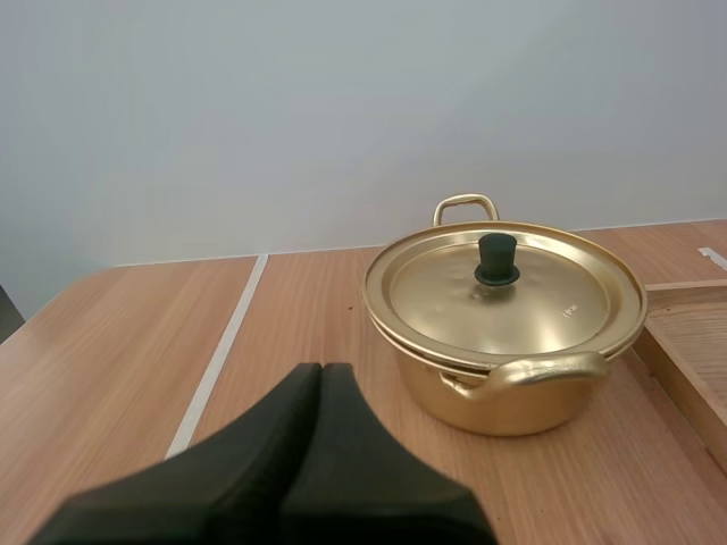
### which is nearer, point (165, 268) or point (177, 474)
point (177, 474)

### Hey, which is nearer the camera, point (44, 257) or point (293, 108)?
point (293, 108)

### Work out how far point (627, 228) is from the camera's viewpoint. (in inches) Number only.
18.8

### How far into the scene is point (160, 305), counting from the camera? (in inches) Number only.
17.2

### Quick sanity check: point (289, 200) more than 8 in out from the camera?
yes

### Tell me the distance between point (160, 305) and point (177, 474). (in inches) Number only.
16.4

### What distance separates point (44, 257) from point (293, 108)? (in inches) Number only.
14.0

